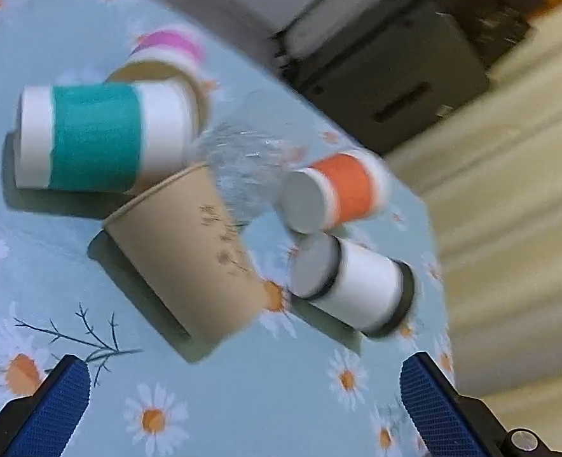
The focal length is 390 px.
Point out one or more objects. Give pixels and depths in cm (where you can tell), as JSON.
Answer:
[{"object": "clear glass", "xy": [247, 161]}, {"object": "tan cup", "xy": [193, 257], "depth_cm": 19.2}, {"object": "teal-banded cup", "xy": [101, 139], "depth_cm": 17.9}]

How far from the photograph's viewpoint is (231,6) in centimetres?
139.5

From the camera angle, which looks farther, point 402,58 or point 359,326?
point 402,58

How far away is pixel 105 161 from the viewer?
0.185m

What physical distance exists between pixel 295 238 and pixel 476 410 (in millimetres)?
273

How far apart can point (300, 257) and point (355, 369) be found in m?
0.114

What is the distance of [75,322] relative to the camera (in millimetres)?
184

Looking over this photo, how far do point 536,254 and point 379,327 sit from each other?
0.810 m

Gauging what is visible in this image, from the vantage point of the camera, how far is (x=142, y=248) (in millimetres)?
190

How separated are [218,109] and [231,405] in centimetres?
25.5

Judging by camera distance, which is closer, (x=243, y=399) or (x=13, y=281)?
(x=13, y=281)

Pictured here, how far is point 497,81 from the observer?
1.093 metres

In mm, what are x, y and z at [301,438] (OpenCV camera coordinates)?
(17, 152, 256)

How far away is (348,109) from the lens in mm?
1215

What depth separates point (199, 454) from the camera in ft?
0.652

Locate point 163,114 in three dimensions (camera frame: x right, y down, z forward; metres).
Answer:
(-0.062, -0.061, 0.198)

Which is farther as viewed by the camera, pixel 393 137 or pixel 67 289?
pixel 393 137

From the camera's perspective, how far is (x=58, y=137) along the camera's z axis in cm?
16.5
